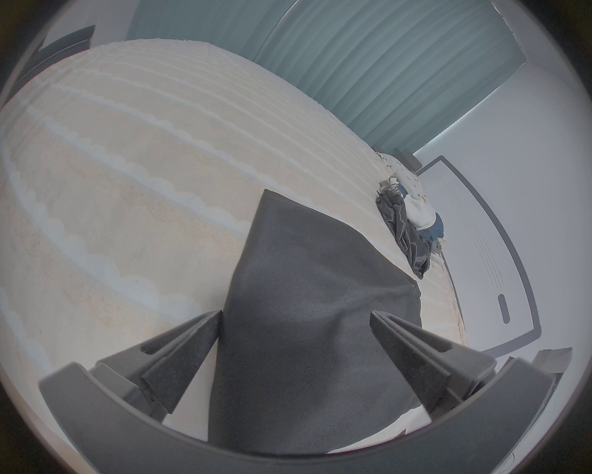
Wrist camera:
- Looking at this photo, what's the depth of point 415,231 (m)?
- Somewhere near 0.369 metres.
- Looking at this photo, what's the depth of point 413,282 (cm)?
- That's 30.1 centimetres.
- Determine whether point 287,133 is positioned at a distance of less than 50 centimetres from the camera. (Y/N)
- Y
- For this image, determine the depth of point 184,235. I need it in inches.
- About 4.0 inches.
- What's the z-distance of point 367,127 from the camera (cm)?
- It's 125.3 centimetres away.
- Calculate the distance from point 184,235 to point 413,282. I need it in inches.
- I get 16.2 inches.
